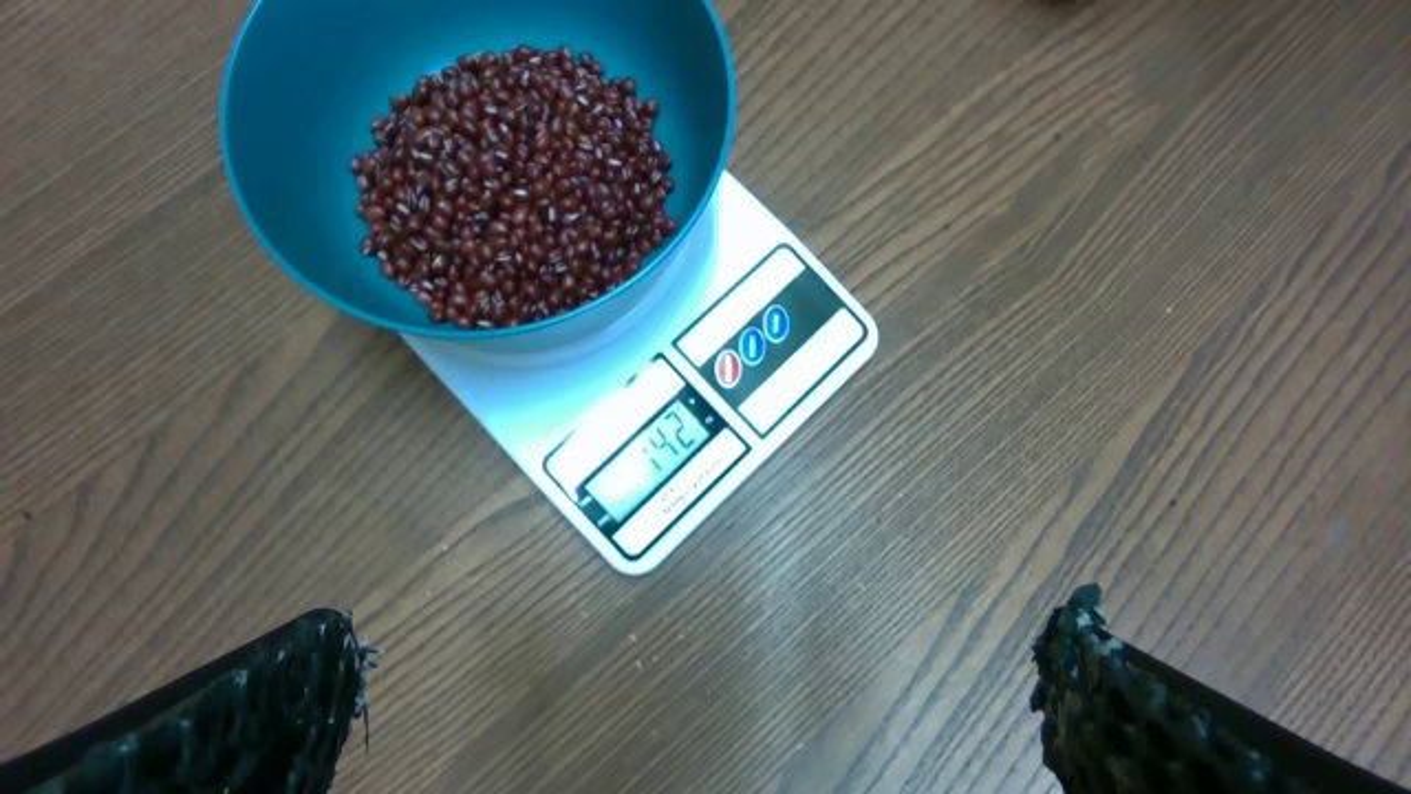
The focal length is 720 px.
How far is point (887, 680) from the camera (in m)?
0.30
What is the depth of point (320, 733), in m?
0.09
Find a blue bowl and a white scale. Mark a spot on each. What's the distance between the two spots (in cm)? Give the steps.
Blue bowl: at (477, 153), depth ≈ 28.0 cm
White scale: at (704, 431), depth ≈ 29.8 cm
Gap across the image ≈ 14.1 cm
Depth gap = 29.8 - 28.0 = 1.8 cm
Straight-line distance = √(gap across the image² + depth gap²) = √(14.1² + 1.8²) = 14.2 cm
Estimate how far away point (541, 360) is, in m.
0.30
